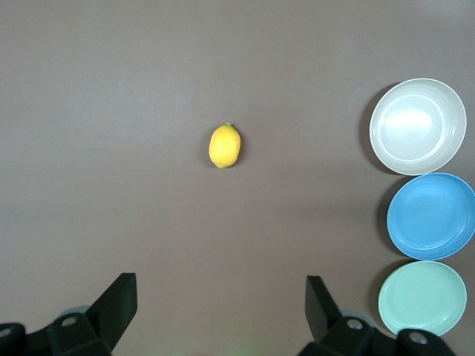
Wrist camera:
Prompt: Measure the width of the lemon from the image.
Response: 5.8 cm.

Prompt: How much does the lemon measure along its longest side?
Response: 9.2 cm.

